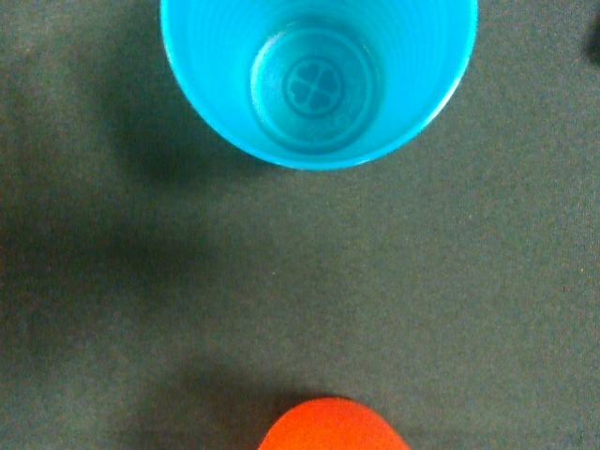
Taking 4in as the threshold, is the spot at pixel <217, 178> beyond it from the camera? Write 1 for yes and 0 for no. 1
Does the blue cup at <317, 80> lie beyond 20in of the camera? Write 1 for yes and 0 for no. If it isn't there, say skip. 0
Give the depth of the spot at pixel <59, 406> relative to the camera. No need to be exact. about 9in
